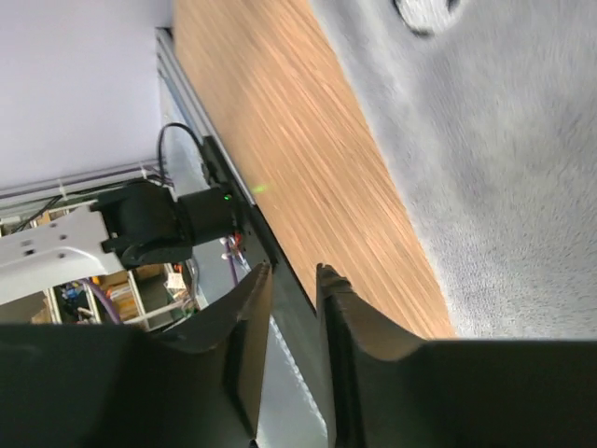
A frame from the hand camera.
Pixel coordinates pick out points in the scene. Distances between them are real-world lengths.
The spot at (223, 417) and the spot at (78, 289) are 156.1 inches apart.
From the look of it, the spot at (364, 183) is 9.4 inches from the camera.
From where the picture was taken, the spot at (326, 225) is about 11.6 inches away.
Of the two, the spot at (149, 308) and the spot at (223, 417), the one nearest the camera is the spot at (223, 417).
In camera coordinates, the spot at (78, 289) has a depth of 133.7 inches.
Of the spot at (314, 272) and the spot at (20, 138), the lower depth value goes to the spot at (314, 272).
